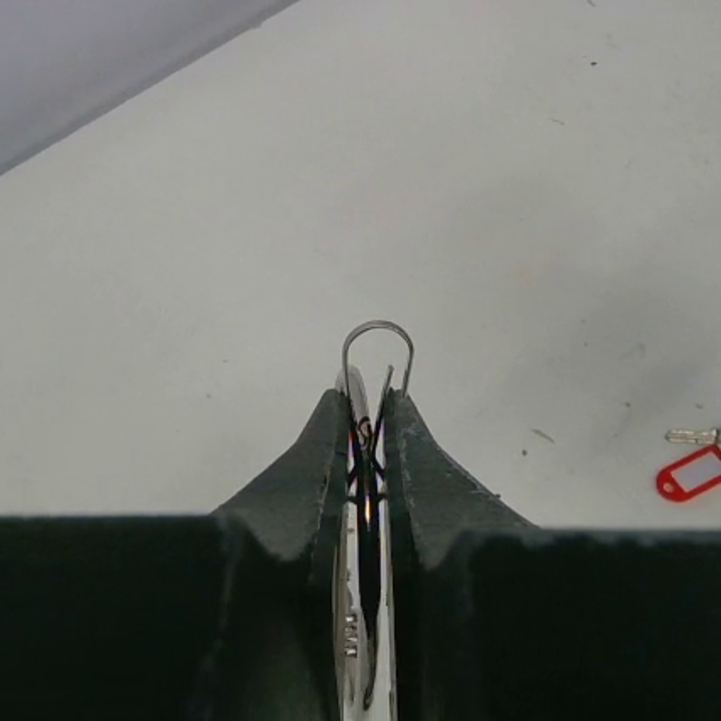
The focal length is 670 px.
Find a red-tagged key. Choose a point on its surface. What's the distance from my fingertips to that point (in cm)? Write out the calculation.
Where the fingertips would meet: at (375, 402), depth: about 14.9 cm
Red-tagged key: at (709, 466), depth: about 38.9 cm
Forward = object depth - fingertip depth = 38.9 - 14.9 = 24.0 cm
Right of the fingertips: about 19.8 cm
Down from the fingertips: about 6.7 cm
Straight-line distance = sqrt(forward^2 + right^2 + down^2) = sqrt(24.0^2 + 19.8^2 + 6.7^2) = 31.8 cm
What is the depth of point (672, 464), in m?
0.392
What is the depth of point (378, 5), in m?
0.630
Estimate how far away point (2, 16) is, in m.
0.519
